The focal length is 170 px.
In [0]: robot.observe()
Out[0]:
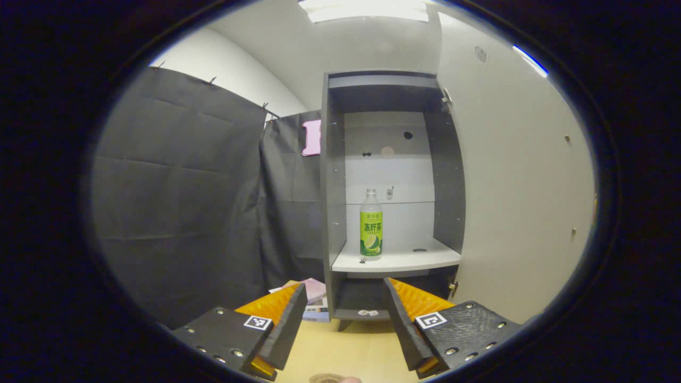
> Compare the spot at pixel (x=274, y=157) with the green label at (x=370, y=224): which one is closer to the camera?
green label at (x=370, y=224)
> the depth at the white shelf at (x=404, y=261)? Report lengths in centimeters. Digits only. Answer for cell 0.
41.9
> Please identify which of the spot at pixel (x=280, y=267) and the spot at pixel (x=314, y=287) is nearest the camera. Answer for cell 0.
spot at pixel (x=314, y=287)
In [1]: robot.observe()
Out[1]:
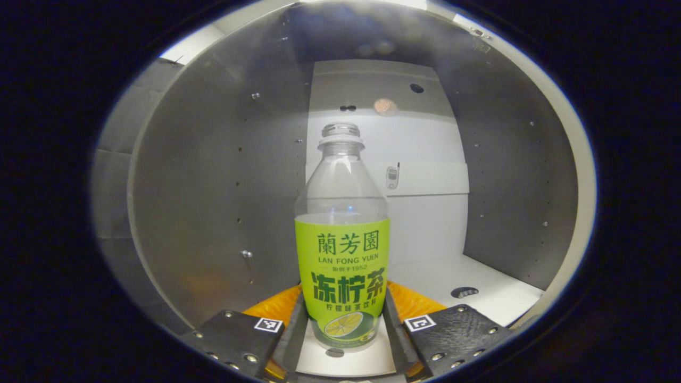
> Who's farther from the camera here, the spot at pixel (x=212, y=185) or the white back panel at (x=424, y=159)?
white back panel at (x=424, y=159)
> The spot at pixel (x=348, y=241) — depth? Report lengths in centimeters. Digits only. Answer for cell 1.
8.2
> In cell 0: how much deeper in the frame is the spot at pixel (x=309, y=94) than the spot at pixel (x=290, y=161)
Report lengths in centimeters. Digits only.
120.6
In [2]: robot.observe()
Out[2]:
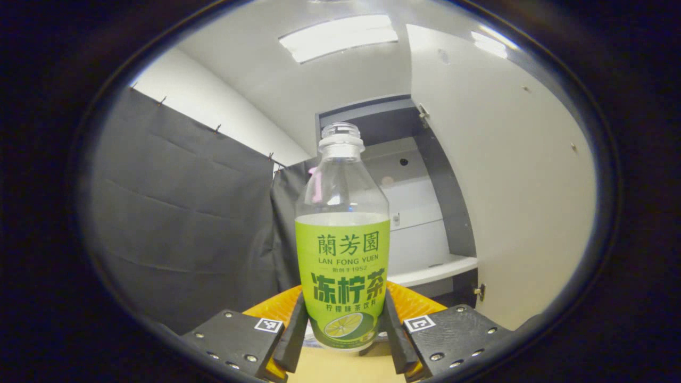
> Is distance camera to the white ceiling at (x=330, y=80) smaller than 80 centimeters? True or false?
False.
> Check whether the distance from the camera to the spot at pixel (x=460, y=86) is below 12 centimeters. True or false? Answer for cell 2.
False.
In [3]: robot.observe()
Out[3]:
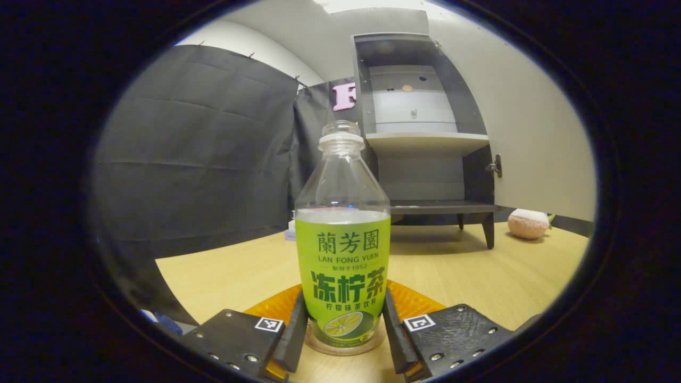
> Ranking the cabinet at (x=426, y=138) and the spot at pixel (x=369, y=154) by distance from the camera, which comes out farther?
spot at pixel (x=369, y=154)
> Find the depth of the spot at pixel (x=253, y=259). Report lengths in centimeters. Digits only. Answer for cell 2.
91.9
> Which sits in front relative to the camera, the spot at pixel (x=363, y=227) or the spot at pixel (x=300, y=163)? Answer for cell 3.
spot at pixel (x=363, y=227)
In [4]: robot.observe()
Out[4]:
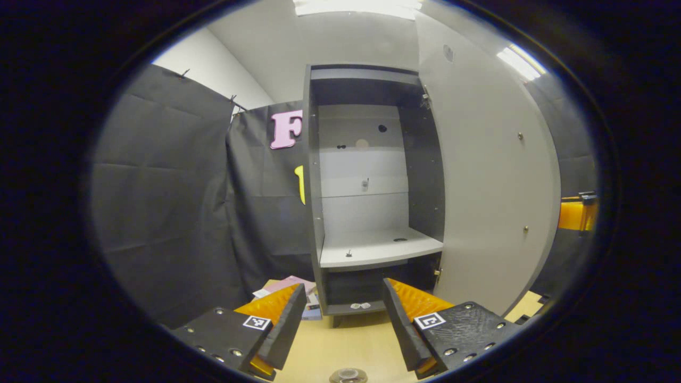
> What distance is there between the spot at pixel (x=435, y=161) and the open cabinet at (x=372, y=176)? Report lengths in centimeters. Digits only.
28.5
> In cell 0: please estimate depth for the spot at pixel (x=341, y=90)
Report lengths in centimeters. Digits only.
49.0
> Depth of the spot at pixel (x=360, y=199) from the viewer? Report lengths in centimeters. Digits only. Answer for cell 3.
9.2
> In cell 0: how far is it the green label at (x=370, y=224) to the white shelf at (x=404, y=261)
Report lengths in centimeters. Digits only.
15.5
